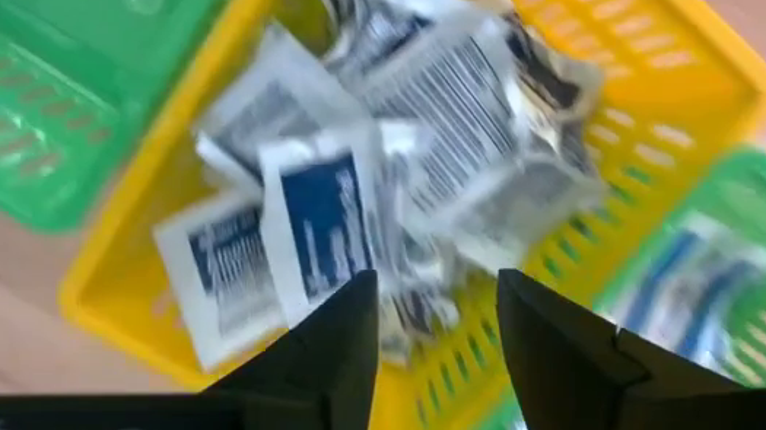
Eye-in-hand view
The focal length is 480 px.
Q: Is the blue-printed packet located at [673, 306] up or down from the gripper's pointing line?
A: Move the gripper down.
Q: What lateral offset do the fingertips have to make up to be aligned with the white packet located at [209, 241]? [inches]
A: Probably 2.3 inches to the left.
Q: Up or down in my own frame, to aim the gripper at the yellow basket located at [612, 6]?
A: Move the gripper up.
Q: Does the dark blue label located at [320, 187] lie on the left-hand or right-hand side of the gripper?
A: Looks like left.
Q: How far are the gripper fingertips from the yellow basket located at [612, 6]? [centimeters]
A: Something like 8.6 centimeters.
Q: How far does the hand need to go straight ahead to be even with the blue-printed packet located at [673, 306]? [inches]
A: Around 1.9 inches forward.
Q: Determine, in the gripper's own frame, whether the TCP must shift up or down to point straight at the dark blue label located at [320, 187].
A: You'd move up.
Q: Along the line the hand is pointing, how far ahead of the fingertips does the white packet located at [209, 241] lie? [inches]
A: Something like 0.5 inches.
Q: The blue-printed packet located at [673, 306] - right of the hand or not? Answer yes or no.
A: yes
